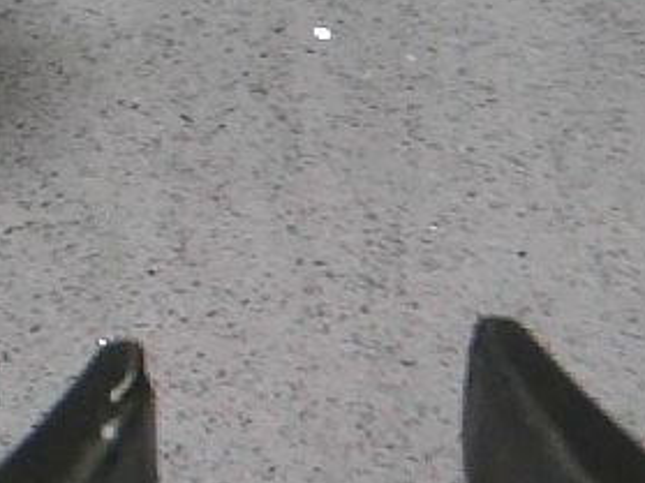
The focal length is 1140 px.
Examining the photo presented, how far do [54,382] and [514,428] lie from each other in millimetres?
234

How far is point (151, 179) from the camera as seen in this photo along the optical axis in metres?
0.348

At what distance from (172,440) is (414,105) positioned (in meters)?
0.133

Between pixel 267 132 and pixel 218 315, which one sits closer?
pixel 218 315

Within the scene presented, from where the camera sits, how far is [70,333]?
12.54 inches

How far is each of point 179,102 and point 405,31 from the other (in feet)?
0.269

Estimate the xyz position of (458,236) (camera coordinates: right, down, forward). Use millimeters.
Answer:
(40, -2, 339)

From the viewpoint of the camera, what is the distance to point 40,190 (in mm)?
344

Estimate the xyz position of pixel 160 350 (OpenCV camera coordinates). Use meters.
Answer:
(-0.044, 0.029, 0.317)

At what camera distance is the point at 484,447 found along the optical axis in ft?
0.352

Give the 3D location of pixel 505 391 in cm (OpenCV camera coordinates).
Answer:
(1.5, 1.2, 9.9)

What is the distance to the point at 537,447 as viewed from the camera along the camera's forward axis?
0.295ft

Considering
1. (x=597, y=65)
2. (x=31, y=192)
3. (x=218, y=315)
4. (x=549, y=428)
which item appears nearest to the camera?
(x=549, y=428)

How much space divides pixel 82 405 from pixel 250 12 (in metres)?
0.304

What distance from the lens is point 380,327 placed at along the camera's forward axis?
32.2cm

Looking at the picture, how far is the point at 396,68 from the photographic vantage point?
0.374 metres

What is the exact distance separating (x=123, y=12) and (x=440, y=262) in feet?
0.470

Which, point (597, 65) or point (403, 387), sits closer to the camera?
point (403, 387)

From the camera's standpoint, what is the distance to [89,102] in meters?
0.363

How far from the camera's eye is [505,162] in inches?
13.93

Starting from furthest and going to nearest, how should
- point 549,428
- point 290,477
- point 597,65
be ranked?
point 597,65
point 290,477
point 549,428

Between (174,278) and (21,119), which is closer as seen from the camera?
(174,278)

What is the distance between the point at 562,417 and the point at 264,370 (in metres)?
0.224
